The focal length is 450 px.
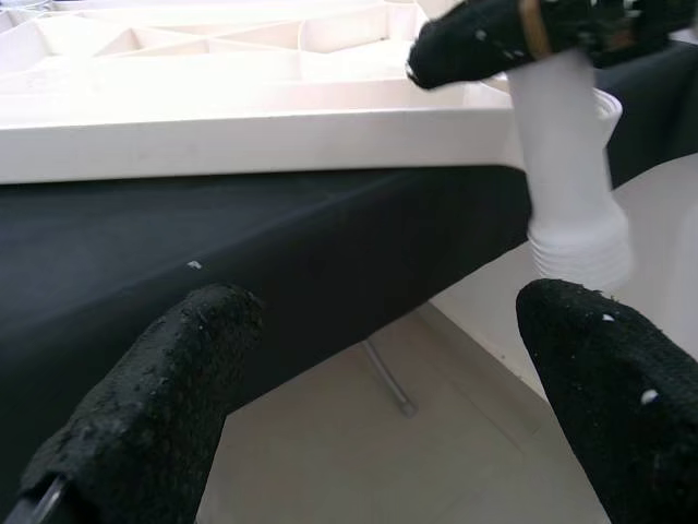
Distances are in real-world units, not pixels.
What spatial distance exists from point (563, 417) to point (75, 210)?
22.5 centimetres

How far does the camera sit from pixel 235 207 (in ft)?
0.710

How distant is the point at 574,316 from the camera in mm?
79

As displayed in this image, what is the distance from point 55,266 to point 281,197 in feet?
0.337

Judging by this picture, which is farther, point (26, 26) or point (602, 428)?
point (26, 26)

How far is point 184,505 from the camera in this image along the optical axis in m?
0.066

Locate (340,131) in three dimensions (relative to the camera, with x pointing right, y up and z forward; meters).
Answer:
(-0.006, 0.065, 0.220)

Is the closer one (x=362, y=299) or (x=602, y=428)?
(x=602, y=428)

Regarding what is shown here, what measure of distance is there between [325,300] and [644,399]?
17.3 cm

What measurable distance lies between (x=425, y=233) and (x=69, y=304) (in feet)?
0.559

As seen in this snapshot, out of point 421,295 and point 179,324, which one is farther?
point 421,295

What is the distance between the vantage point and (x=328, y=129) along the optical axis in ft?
0.719

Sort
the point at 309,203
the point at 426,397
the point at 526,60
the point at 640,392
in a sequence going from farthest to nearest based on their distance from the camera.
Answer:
1. the point at 426,397
2. the point at 309,203
3. the point at 526,60
4. the point at 640,392

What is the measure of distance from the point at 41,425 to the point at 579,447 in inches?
7.30

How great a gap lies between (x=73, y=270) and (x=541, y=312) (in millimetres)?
182

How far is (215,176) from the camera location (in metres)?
0.238

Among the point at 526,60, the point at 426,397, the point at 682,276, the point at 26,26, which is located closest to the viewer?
the point at 526,60

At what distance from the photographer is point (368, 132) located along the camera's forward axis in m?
0.221

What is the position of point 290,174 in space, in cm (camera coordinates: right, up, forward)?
(-3.3, 4.7, 23.6)

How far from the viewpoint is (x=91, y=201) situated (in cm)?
21.9

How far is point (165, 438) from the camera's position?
0.201 ft

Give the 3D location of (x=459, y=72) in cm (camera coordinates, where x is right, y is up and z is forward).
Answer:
(3.9, 6.9, 16.0)

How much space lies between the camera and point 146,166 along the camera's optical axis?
0.227 meters
